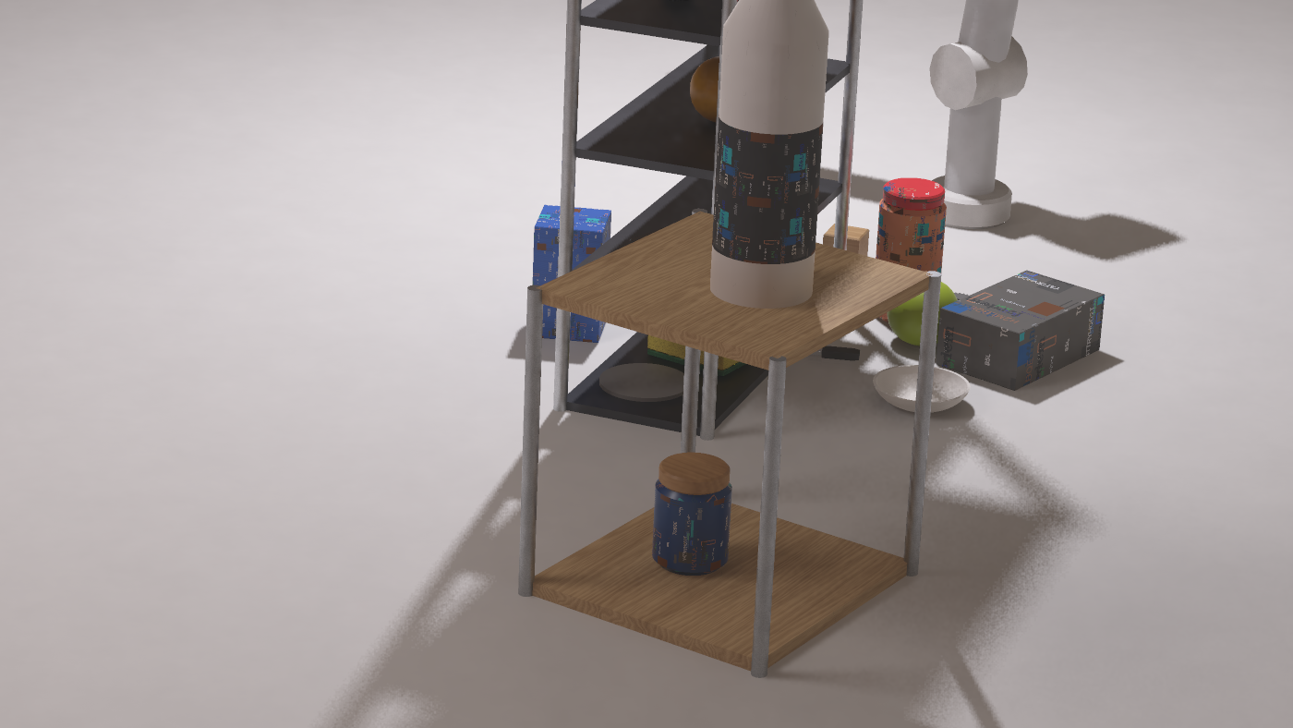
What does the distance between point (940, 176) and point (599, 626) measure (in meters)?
1.189

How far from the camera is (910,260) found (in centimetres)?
368.3

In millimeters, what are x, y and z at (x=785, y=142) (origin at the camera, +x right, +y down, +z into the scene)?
(115, -183, 2896)

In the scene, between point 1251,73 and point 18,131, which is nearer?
point 18,131

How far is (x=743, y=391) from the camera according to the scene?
138.07 inches

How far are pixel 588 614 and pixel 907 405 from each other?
1.821 feet

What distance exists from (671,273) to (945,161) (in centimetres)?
126.1

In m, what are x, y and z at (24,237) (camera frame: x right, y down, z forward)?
(-0.686, -0.139, 3.851)

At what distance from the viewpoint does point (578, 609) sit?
3.053 m

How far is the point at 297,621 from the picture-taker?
3.014 meters

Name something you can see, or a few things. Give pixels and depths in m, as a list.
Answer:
- USB stick [839, 353]: 3.617 m
- coaster [643, 382]: 3.508 m

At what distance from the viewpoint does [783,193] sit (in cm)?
291.3

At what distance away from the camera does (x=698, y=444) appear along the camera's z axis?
3.401 meters

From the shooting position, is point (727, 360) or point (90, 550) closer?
point (90, 550)

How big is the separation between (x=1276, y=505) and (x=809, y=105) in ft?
2.371

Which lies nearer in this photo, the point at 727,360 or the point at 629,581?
the point at 629,581

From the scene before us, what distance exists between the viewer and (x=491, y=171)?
4.121 meters

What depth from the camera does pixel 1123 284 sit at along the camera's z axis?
3.860m
